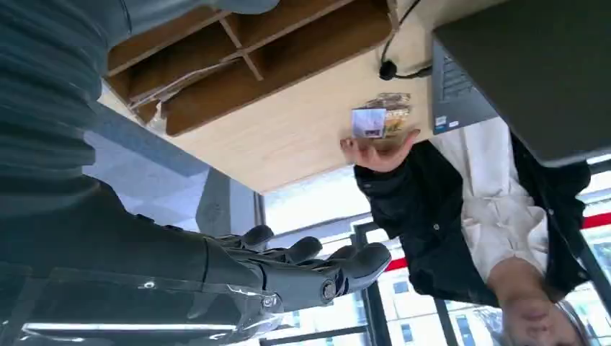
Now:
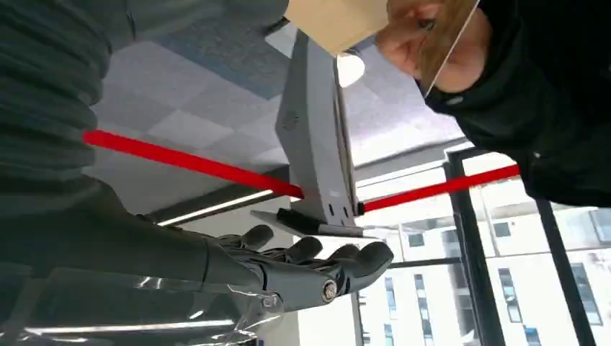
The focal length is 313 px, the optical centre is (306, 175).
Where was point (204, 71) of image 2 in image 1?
[121, 150]
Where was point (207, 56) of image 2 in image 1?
[125, 138]
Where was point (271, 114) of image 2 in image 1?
[187, 191]
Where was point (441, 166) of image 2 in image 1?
[349, 237]
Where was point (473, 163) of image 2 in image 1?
[372, 235]
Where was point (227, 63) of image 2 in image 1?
[147, 145]
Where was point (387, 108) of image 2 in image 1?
[300, 188]
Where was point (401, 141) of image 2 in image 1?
[313, 215]
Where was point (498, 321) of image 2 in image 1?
out of view
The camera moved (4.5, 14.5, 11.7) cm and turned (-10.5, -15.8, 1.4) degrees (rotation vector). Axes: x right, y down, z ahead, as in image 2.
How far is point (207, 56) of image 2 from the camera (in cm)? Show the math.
Same point in image 1: (125, 138)
Lens distortion: small
With the camera's turn undone = (125, 138) rotated by (10.5, 15.8, -1.4) degrees = (221, 88)
Shift in y = 88 - 56 = 32 px
Pixels from centre = 88 - 175 = -87 px
Depth = (focal length × move down - pixels from centre × move ahead) / shift = (313 × 14.5 - (-87) × 11.7) / 32 = (4538.5 - (-1017.9)) / 32 = 5556.4 / 32 = 173.6 cm
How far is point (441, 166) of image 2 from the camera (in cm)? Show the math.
Same point in image 1: (349, 237)
Lens distortion: small
With the camera's turn undone = (349, 237) rotated by (10.5, 15.8, -1.4) degrees = (442, 179)
Shift in y = 179 - 166 = 13 px
Pixels from centre = 179 - 175 = 4 px
Depth = (focal length × move down - pixels from centre × move ahead) / shift = (313 × 14.5 - 4 × 11.7) / 13 = (4538.5 - 46.8) / 13 = 4491.7 / 13 = 345.5 cm
